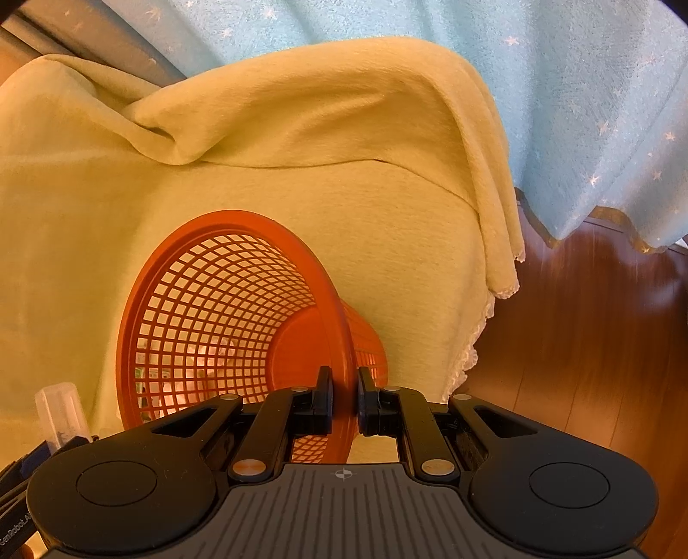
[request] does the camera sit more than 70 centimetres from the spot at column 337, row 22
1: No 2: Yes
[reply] 1
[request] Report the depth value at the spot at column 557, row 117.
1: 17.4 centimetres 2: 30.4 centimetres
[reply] 2
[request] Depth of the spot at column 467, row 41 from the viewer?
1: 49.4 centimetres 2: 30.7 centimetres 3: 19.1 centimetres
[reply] 2
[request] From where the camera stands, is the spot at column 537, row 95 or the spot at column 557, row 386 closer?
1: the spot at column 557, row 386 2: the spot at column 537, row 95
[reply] 2
